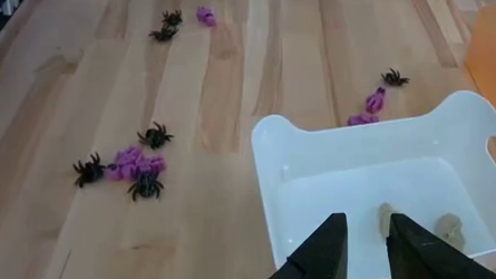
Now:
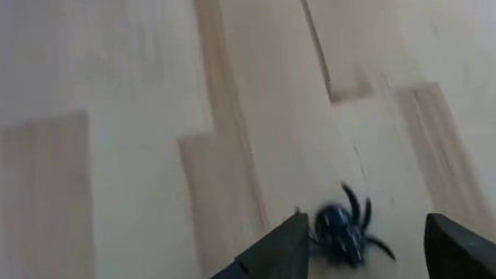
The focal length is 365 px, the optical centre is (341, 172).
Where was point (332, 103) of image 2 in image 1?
out of view
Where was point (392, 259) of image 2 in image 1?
out of view
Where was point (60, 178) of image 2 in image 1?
out of view
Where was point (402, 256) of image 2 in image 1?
out of view
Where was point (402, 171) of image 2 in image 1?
out of view
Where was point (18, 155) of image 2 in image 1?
out of view
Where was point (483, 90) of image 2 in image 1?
out of view
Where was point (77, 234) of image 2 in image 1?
out of view
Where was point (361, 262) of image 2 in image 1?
out of view
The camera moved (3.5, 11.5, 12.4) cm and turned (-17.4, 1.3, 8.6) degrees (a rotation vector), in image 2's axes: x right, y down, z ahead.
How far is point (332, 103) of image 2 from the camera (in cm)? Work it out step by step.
In image 1: out of view, so can't triangulate
Estimated depth ≈ 13.7 cm
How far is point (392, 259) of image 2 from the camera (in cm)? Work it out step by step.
In image 1: out of view, so can't triangulate
Estimated depth ≈ 11.9 cm
